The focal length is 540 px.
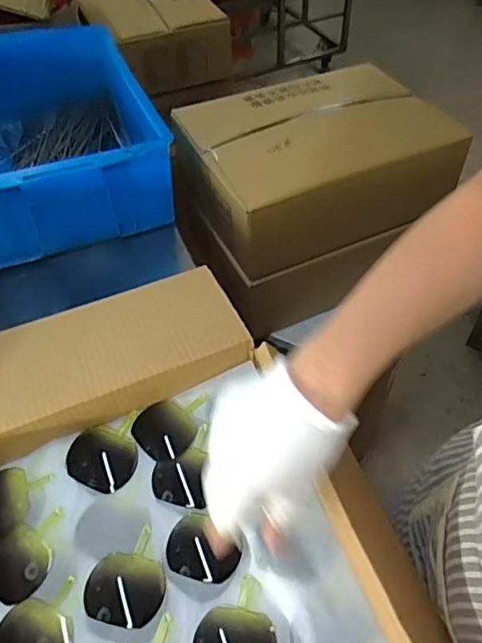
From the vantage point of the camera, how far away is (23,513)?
45.7 cm

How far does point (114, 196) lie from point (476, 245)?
51.0 centimetres

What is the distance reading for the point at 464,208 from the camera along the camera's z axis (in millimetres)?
375

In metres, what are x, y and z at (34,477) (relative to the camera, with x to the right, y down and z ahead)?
(-0.174, 0.132, 0.471)

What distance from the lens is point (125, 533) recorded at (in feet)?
1.475

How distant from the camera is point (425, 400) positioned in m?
1.467

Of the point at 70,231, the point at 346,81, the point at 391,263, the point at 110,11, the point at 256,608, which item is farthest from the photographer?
the point at 110,11

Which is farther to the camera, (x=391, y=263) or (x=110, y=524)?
(x=110, y=524)

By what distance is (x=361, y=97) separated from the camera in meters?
0.844

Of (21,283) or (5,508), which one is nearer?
(5,508)

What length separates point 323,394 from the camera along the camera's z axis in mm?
331

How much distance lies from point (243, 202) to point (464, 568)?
0.502m

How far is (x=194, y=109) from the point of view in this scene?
0.826 metres

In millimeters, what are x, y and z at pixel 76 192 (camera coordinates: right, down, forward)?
(-210, -167, 700)

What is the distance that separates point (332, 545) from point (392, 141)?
596mm

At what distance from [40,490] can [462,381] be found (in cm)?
127.8

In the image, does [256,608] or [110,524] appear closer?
[256,608]

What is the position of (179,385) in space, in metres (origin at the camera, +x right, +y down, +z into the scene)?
(-0.056, 0.059, 0.506)

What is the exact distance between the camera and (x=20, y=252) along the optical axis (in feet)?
2.412

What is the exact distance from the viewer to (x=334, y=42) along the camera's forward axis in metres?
2.500

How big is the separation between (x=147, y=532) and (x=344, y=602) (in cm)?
16.4

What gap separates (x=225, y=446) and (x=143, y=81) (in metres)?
1.174

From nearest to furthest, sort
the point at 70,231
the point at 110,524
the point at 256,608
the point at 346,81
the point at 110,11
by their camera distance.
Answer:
the point at 256,608, the point at 110,524, the point at 70,231, the point at 346,81, the point at 110,11
